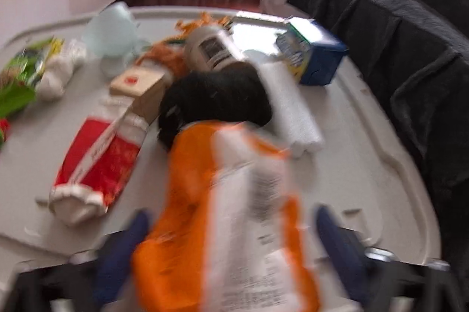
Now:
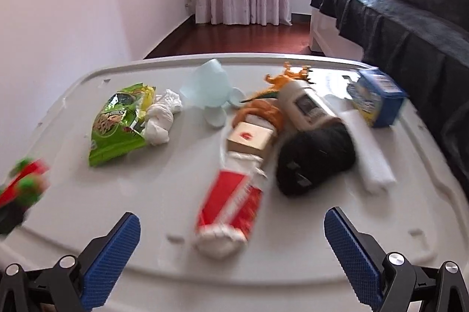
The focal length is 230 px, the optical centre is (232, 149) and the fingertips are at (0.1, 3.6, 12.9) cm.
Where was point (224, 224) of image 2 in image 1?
[77, 183]
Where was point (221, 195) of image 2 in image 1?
[80, 147]
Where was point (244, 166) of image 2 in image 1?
[113, 112]
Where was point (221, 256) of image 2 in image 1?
[73, 222]
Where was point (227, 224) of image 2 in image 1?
[80, 182]
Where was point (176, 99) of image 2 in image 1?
[80, 51]
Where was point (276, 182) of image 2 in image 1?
[158, 134]
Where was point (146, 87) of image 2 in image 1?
[55, 39]
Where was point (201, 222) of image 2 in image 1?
[57, 180]
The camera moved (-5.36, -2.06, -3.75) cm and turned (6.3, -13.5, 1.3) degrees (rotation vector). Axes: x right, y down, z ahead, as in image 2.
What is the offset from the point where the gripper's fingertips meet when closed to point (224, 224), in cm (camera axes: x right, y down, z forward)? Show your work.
Match in image 1: (77, 183)
Lens distortion: too large to triangulate
Depth ≈ 15.8 cm
Right of the camera ≈ -0.6 cm
Down from the camera ≈ 5.4 cm
Offset = (right, down, depth) − fingertips = (-0.6, 5.4, 15.8) − (0.1, 3.6, 12.9) = (-0.7, 1.8, 2.9) cm
Would the fingertips close on that exact spot? no
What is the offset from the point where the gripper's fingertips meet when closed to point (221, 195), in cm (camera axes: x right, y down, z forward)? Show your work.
Match in image 1: (80, 147)
Lens distortion: too large to triangulate
Depth ≈ 17.1 cm
Right of the camera = (x − centre x) × depth / focal length = (221 − 232) × 17.1 / 230 = -0.8 cm
Down from the camera = (y − centre y) × depth / focal length = (195 − 149) × 17.1 / 230 = 3.4 cm
Offset = (right, down, depth) − fingertips = (-0.8, 3.4, 17.1) − (0.1, 3.6, 12.9) = (-0.9, -0.2, 4.2) cm
Would the fingertips close on that exact spot? no
